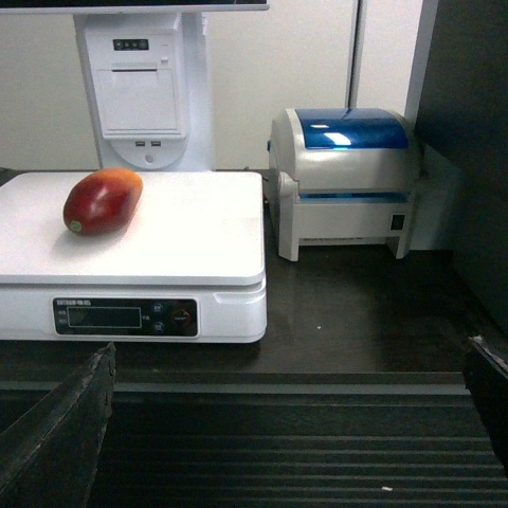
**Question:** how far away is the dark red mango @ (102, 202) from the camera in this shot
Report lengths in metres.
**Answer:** From the viewpoint of this photo, the dark red mango @ (102, 202) is 0.408 metres away.

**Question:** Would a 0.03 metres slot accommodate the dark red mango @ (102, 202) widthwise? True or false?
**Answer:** False.

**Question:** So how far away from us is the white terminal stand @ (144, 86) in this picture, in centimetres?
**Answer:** The white terminal stand @ (144, 86) is at a depth of 59.5 centimetres.

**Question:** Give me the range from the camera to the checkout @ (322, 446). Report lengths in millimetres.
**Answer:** The checkout @ (322, 446) has a depth from the camera of 430 millimetres.

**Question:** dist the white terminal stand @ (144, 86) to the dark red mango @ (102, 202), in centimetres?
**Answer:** From the white terminal stand @ (144, 86) to the dark red mango @ (102, 202) it is 26.5 centimetres.

